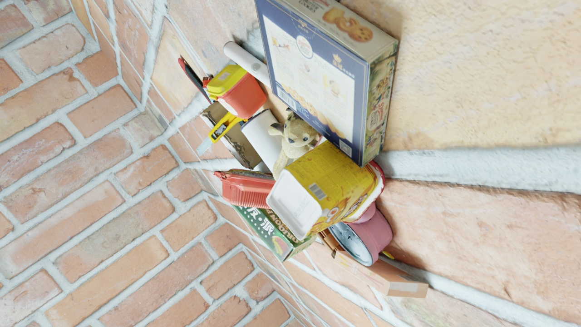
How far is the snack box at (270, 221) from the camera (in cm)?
103.6
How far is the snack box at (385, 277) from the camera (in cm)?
72.1
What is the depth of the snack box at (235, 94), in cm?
74.5
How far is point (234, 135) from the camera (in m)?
0.917
